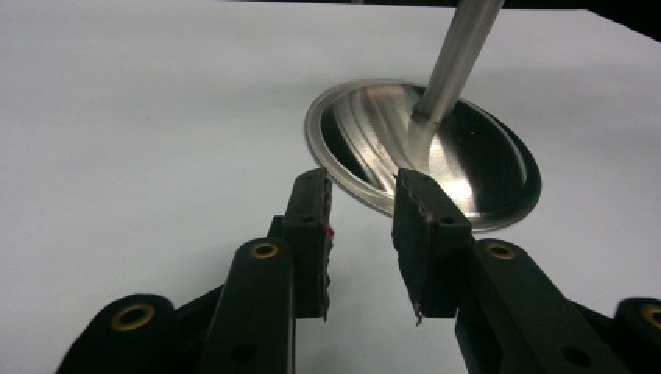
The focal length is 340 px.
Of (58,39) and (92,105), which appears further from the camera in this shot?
(58,39)

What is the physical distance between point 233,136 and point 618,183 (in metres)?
0.24

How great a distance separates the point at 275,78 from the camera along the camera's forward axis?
0.24 m

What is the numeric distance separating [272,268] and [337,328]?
0.07m

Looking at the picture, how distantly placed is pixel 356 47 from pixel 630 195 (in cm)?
23.3

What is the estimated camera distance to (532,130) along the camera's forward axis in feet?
0.82

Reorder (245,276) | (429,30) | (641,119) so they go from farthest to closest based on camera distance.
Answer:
(429,30)
(641,119)
(245,276)

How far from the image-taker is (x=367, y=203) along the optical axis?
0.550 feet

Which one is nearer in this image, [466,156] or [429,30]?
[466,156]

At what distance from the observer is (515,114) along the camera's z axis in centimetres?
26.4

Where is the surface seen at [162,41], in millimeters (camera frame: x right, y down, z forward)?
(-130, -113, 260)

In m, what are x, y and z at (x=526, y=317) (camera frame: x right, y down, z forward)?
(0.031, 0.020, 0.053)

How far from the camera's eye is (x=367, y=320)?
12.6cm

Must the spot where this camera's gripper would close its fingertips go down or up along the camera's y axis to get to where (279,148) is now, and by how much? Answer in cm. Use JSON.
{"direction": "up", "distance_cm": 2.9}

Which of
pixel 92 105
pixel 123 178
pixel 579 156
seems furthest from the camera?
pixel 579 156

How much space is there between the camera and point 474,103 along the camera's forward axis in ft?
0.88

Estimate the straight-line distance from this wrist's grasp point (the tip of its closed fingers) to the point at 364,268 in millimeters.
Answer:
39

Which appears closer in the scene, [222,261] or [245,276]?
[245,276]

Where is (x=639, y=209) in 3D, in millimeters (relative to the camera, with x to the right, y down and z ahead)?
(186, 13, 202)

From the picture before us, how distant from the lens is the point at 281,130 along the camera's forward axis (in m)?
0.20

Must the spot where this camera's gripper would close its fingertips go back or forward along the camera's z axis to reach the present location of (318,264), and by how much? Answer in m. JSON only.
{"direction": "back", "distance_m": 0.037}

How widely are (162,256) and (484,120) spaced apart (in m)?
0.21

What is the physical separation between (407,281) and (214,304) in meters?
0.05

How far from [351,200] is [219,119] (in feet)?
0.31

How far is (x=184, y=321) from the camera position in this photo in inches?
2.48

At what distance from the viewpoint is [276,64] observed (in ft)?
0.85

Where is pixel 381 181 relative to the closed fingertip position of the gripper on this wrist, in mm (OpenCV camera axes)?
(17, -11, 64)
